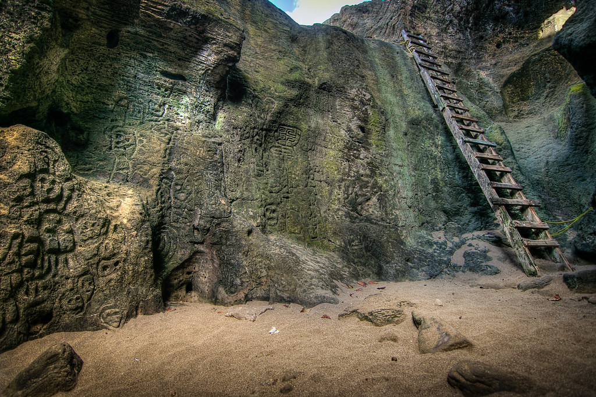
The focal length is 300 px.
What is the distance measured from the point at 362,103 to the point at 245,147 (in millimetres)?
2298

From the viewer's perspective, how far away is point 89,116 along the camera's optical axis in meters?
3.18

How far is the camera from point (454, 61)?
272 inches

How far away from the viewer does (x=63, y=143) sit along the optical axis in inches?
119

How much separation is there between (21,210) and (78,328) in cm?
95

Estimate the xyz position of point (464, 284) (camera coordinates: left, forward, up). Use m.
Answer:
(-1.98, 3.53, -1.03)

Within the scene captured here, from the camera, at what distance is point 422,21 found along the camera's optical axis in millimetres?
7355

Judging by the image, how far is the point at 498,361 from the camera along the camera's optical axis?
1475 mm

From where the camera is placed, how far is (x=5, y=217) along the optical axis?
2029 mm

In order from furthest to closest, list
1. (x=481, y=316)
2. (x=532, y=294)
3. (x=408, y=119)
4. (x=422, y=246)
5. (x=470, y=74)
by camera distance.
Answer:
1. (x=470, y=74)
2. (x=408, y=119)
3. (x=422, y=246)
4. (x=532, y=294)
5. (x=481, y=316)

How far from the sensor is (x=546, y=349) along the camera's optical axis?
4.92 feet

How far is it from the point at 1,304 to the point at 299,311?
2114 millimetres

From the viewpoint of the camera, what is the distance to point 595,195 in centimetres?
314

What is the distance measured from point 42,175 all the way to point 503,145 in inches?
236

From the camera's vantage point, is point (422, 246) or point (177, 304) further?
point (422, 246)

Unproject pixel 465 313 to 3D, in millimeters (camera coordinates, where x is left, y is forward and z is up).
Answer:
(-1257, 2221, -866)

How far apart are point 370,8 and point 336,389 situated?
9.40 m

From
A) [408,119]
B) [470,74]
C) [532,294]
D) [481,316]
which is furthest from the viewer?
[470,74]

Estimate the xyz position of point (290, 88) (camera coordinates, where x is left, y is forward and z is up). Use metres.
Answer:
(0.12, 4.55, 1.69)

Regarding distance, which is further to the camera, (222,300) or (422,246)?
(422,246)

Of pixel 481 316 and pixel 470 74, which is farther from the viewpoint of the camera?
pixel 470 74

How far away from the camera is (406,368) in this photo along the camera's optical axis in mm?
1582

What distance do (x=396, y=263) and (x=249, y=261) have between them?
81.4 inches
